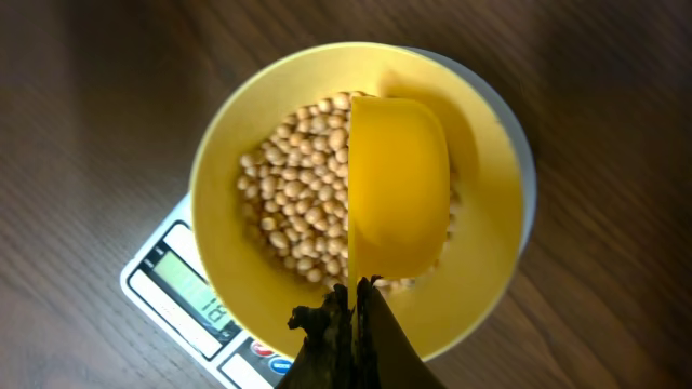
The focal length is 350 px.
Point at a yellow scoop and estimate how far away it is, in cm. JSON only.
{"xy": [397, 150], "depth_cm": 9.9}
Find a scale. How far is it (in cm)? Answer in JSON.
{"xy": [164, 284], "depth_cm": 19.7}
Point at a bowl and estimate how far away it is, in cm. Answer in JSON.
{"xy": [446, 306], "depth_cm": 14.2}
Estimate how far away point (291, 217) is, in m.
0.160
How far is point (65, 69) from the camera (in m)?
0.205
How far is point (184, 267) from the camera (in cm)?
19.4
